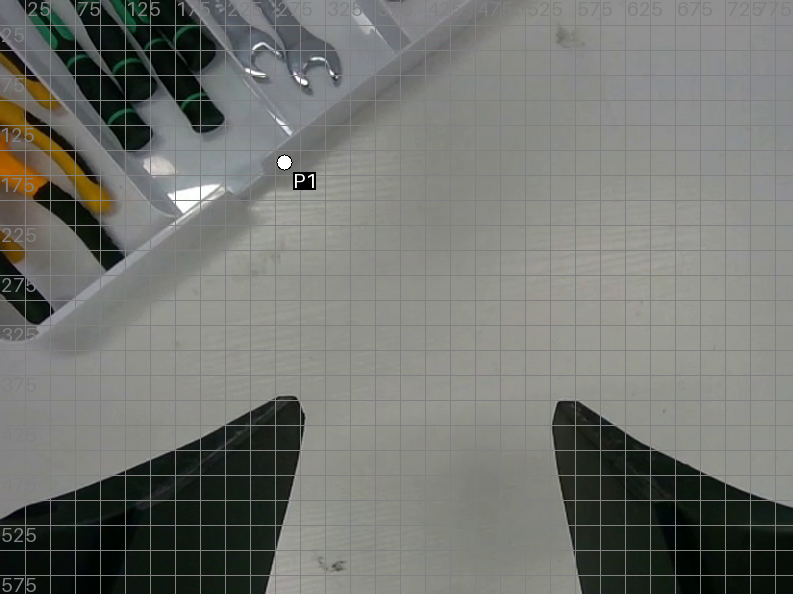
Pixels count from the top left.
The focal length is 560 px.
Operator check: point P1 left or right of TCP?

Left

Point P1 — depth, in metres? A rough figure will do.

0.31 m

